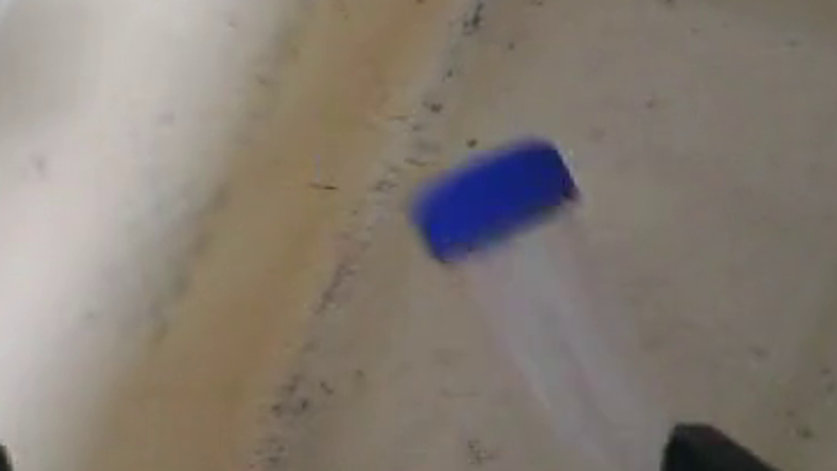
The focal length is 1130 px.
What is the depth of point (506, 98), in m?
0.321
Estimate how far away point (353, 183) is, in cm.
33.9
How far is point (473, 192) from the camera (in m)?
0.319
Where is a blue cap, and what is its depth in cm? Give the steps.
Pixel: (506, 190)
Opposite edges: (421, 232), (563, 161)
Apparent span = sqrt((563 - 421)^2 + (232 - 161)^2) = 159 px
Actual span: about 4.5 cm
Depth = focal length * actual span / apparent span = 1130 * 4.5 / 159 = 32.0 cm
